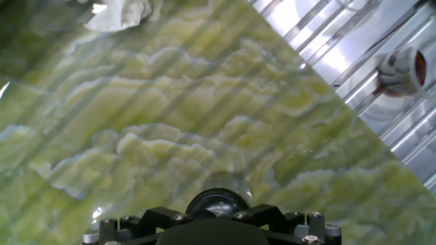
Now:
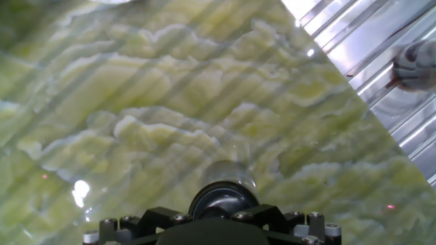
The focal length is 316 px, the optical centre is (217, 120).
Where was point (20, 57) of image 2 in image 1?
[30, 85]
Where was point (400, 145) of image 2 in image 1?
[392, 150]
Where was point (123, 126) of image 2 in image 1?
[125, 143]
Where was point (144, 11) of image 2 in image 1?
[140, 37]
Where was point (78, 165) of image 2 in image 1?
[85, 182]
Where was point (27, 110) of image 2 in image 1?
[37, 132]
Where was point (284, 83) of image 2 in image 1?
[274, 95]
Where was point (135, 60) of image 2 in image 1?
[133, 82]
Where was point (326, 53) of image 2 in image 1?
[312, 66]
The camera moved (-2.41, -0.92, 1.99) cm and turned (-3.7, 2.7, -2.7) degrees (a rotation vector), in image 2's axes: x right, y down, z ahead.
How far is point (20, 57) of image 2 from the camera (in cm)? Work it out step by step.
Same point in image 1: (30, 85)
Lens distortion: small
Without the rotation = (30, 85) rotated by (3.7, -2.7, 2.7) degrees = (10, 53)
Shift in x = 10 − 20 = -10 px
Pixels from centre = 10 − 217 = -207 px
Depth = (focal length × move right − pixels from centre × move ahead) ÷ shift = (316 × (-2.41) − (-207) × 1.99) ÷ (-10) = (-761.56 − (-411.93)) ÷ (-10) = -349.63 ÷ (-10) = 35.0 cm
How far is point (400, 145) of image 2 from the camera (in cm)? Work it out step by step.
Same point in image 1: (392, 150)
Lens distortion: small
Without the rotation = (392, 150) rotated by (3.7, -2.7, 2.7) degrees = (371, 137)
Shift in x = 371 − 400 = -29 px
Pixels from centre = 371 − 217 = 154 px
Depth = (focal length × move right − pixels from centre × move ahead) ÷ shift = (316 × (-2.41) − 154 × 1.99) ÷ (-29) = (-761.56 − 306.46) ÷ (-29) = -1068.02 ÷ (-29) = 36.8 cm
